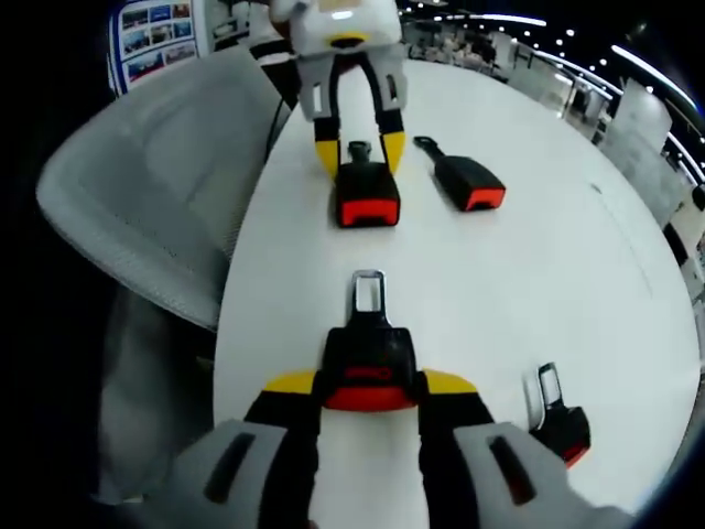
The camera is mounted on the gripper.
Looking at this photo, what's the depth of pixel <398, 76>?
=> 147 millimetres
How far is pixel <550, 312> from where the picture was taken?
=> 148 millimetres
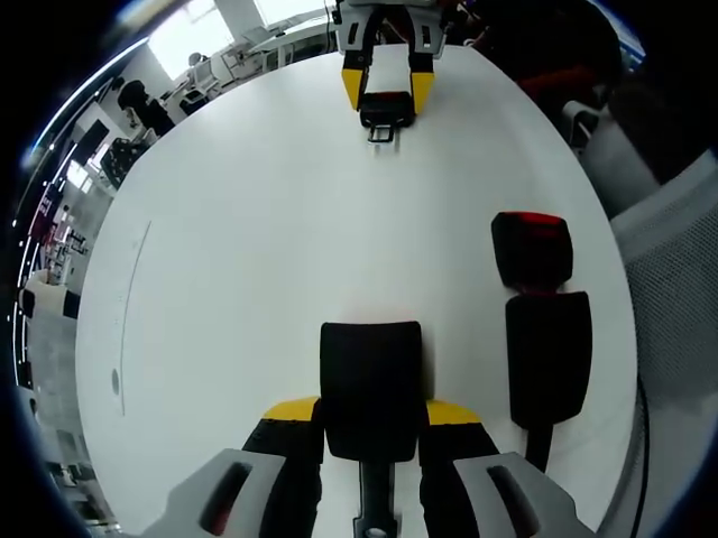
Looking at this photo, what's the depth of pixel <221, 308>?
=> 168 millimetres
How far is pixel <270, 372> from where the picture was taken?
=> 147 millimetres
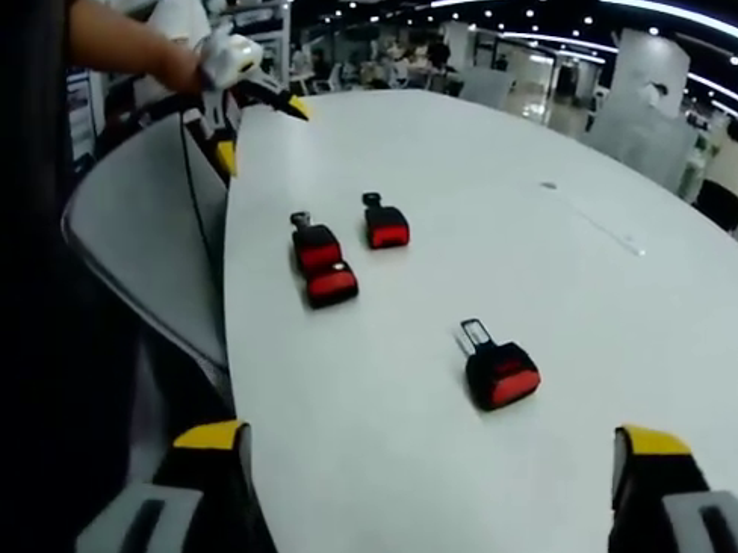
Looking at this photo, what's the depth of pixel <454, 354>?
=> 271 millimetres
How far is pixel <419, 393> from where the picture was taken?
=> 243 millimetres
